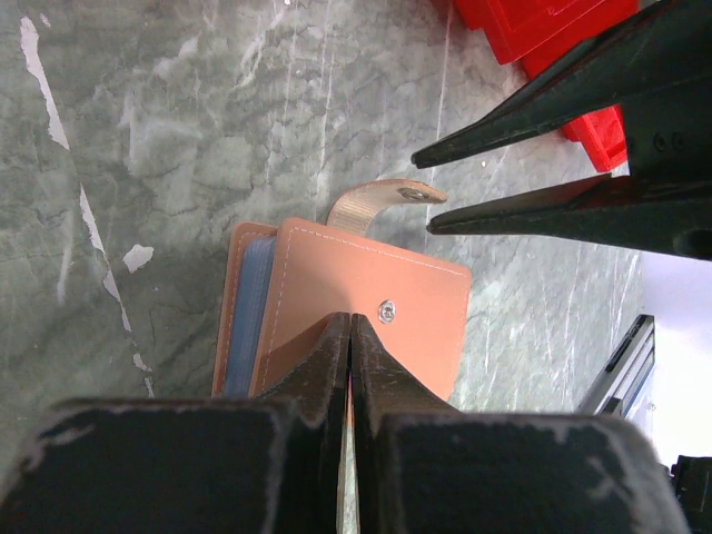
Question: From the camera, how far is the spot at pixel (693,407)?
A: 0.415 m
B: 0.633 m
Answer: B

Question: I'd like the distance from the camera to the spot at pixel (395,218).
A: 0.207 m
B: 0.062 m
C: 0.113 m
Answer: A

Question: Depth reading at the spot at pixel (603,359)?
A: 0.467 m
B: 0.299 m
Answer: A

